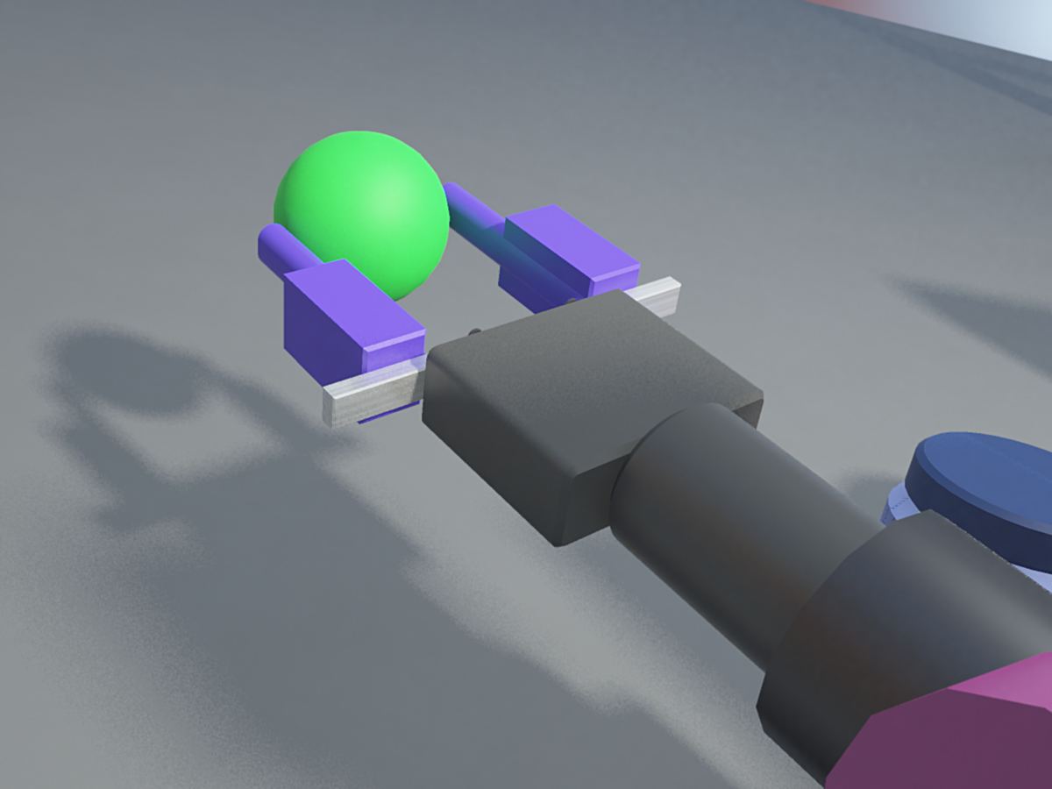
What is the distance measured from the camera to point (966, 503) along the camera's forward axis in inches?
14.64

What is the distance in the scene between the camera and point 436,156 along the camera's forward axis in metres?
1.10

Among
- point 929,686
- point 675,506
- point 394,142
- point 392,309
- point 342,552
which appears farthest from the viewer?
point 342,552

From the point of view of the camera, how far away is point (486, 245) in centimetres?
41.3

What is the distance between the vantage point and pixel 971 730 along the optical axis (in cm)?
22.0

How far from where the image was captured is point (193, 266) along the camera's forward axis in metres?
0.72

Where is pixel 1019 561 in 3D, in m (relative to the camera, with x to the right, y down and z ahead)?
(0.141, 0.048, 0.367)

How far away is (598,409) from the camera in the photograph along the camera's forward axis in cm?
32.2

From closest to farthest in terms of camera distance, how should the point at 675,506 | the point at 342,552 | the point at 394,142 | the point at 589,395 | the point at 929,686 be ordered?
the point at 929,686, the point at 675,506, the point at 589,395, the point at 394,142, the point at 342,552

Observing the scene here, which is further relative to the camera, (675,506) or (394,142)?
(394,142)

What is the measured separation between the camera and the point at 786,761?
0.40 m

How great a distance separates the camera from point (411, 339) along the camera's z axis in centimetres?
34.2

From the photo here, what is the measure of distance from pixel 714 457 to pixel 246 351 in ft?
1.21

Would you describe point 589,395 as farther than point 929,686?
Yes

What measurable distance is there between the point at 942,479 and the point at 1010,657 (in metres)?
0.14

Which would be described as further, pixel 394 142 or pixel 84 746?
pixel 394 142

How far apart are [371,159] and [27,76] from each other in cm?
78.7

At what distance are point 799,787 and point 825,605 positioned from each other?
0.15 meters

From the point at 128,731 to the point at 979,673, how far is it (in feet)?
0.75

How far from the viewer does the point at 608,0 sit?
300.0cm

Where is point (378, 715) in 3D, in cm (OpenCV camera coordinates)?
(-4.4, 9.6, 38.3)

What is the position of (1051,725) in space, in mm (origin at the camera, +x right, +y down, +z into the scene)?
(86, 54, 208)

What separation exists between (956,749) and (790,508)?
0.07 m
